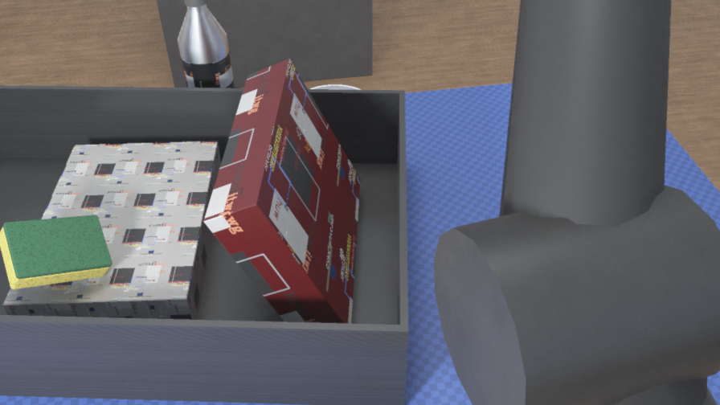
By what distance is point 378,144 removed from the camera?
987 millimetres

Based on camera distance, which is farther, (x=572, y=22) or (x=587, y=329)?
(x=572, y=22)

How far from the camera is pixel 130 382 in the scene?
0.70 m

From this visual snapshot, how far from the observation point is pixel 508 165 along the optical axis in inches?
15.57

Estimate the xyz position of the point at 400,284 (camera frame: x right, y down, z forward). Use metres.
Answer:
(0.039, 0.078, 0.678)

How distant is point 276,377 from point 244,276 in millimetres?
186

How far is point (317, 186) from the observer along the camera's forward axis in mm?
792

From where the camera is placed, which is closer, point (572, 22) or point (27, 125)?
point (572, 22)

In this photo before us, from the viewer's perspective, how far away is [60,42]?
8.779ft

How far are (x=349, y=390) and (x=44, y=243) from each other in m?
0.34

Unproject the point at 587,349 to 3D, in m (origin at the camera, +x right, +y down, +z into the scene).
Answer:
(0.102, 0.066, 0.320)

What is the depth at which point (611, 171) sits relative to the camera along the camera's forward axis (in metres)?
0.35

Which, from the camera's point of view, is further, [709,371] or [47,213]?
[47,213]

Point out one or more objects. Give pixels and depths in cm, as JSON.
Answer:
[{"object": "box", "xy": [288, 200], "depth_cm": 70.7}, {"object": "sponge", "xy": [54, 251], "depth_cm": 72.6}]

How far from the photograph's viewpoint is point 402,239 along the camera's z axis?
725 millimetres

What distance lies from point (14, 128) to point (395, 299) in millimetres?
593

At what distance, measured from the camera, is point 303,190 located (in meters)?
0.75

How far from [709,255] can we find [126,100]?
2.622 ft
